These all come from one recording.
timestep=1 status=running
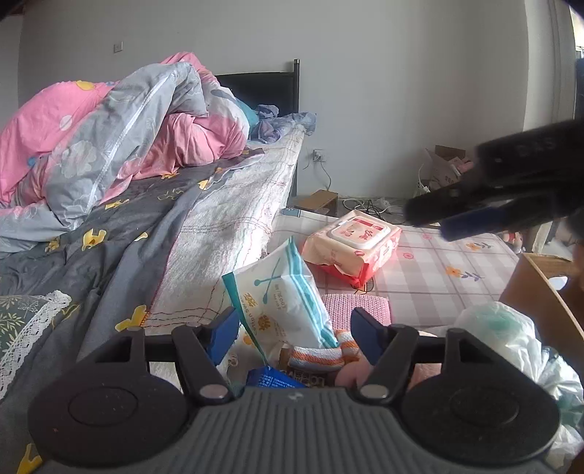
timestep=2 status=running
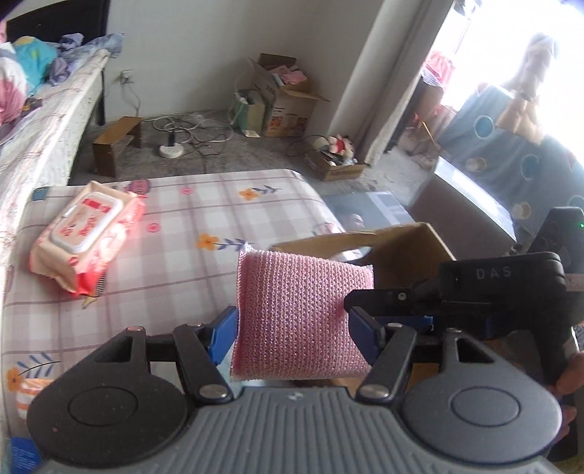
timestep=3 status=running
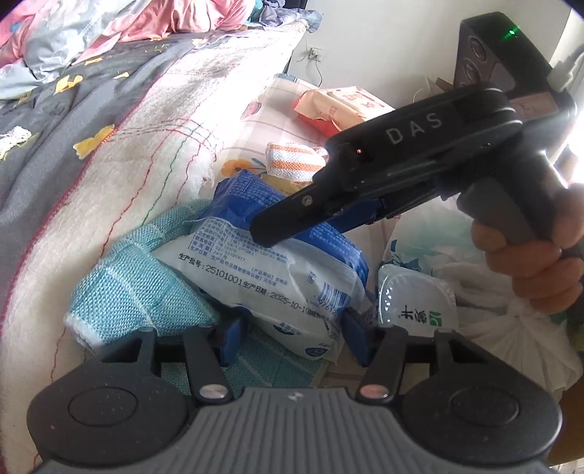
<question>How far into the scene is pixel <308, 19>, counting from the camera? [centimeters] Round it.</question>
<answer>112 cm</answer>
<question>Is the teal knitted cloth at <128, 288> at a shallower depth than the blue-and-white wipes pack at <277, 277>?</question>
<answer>yep</answer>
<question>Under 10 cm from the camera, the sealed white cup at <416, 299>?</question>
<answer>nope</answer>
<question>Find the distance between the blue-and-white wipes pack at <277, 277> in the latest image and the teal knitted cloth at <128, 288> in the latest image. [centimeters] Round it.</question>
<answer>7 cm</answer>
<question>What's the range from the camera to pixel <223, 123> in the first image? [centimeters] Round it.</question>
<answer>85 cm</answer>
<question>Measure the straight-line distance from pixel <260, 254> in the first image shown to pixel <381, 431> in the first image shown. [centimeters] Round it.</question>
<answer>40 cm</answer>
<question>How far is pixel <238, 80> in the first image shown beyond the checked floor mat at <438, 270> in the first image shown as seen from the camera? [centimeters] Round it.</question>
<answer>106 cm</answer>
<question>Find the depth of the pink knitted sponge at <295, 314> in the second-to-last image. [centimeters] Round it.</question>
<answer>16 cm</answer>
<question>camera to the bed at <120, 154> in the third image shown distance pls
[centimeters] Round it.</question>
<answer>17 cm</answer>
